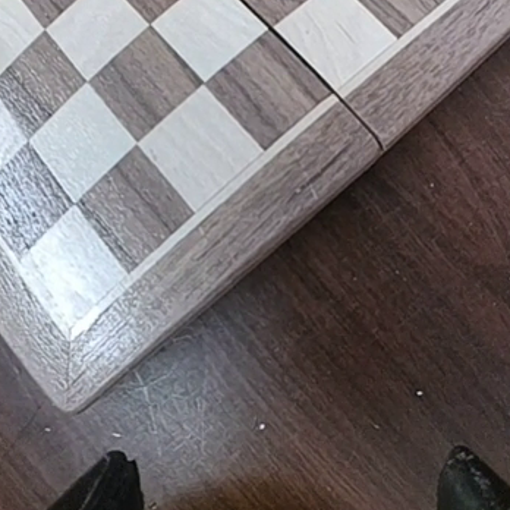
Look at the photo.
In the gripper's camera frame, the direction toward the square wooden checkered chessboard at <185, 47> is up.
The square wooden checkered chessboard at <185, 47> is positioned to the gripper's left.
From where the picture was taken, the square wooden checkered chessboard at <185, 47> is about 159 mm away.
